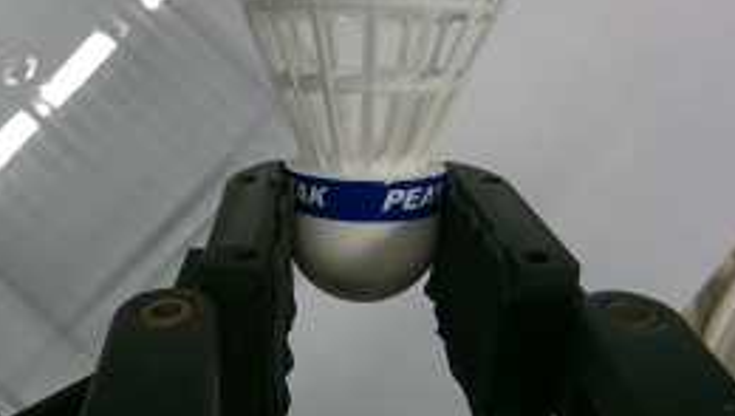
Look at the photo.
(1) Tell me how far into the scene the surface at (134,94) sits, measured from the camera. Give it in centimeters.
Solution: About 27.4cm.
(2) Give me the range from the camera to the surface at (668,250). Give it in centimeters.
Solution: About 33.0cm.
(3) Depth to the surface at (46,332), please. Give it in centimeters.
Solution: About 26.4cm.
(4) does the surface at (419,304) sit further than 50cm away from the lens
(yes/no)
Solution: No.
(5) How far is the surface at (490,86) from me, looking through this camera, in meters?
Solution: About 0.312m.
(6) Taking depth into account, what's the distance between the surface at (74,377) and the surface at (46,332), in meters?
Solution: About 0.024m.
